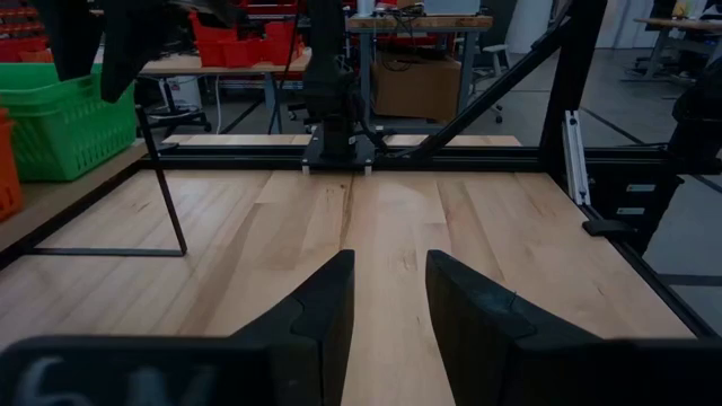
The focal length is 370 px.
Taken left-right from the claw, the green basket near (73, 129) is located 229 mm left.
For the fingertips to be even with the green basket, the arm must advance 178 mm.
